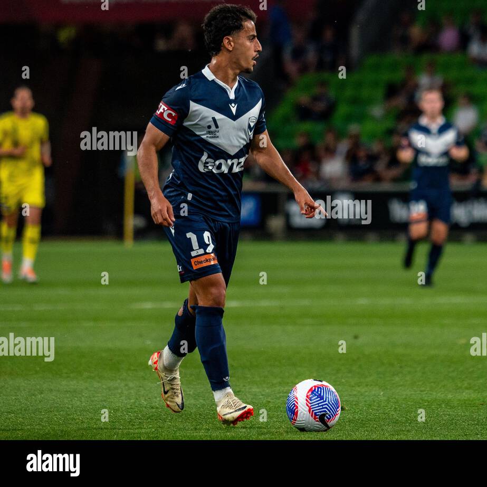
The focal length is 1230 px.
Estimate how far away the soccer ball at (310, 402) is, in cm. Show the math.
Endpoints: (285, 405), (341, 405)
Actual size ≈ 30.3 cm
Size in the image = 341 − 285 = 56 px
Distance from the camera = focal length × actual size / size in the image = 1230 × 30.3 / 56 = 665.5 cm
